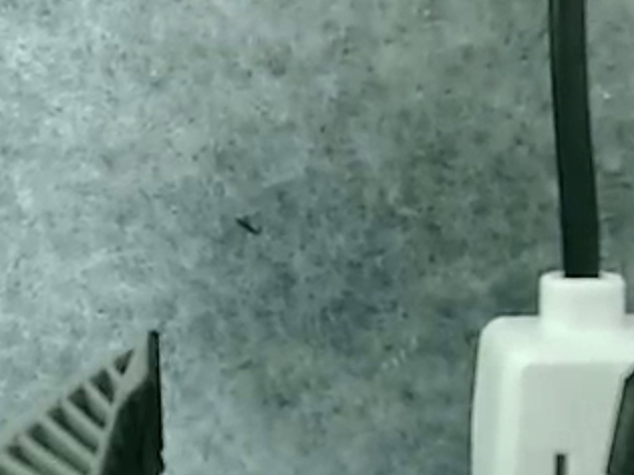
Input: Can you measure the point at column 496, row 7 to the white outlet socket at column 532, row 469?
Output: around 74mm
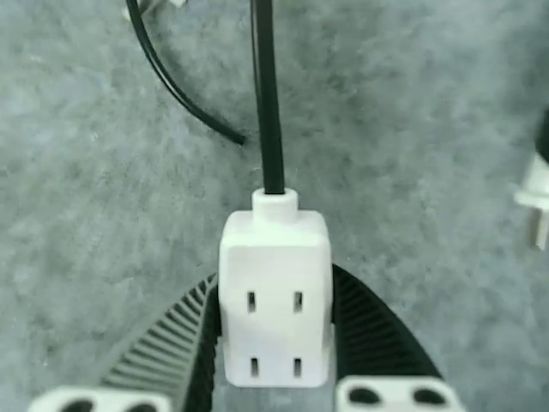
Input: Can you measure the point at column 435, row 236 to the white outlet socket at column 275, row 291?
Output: around 90mm
